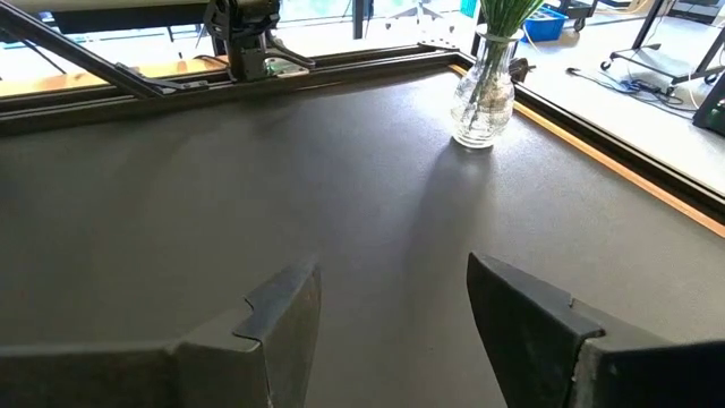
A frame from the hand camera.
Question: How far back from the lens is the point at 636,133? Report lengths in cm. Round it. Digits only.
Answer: 234

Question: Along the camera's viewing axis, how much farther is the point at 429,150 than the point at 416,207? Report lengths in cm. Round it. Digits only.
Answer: 8

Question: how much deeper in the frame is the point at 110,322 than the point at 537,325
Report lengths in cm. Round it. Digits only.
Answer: 19

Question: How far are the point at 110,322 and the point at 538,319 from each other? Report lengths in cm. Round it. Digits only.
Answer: 30

